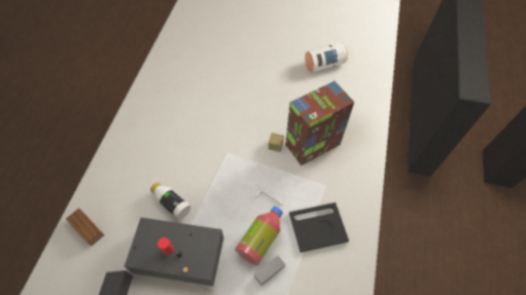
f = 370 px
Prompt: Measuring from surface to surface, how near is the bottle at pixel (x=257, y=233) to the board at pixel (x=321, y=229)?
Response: roughly 2.5 centimetres

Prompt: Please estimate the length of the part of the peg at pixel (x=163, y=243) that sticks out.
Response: roughly 4.9 centimetres

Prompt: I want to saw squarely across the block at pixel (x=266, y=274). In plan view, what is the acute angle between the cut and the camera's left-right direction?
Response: roughly 51 deg

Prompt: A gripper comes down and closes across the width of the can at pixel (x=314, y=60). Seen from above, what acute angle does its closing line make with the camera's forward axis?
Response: roughly 20 deg

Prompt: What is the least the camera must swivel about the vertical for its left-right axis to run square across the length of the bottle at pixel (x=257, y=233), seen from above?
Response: roughly 32 deg

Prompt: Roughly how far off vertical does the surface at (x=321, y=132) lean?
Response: roughly 0 deg

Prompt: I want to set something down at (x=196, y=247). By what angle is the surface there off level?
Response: roughly 0 deg

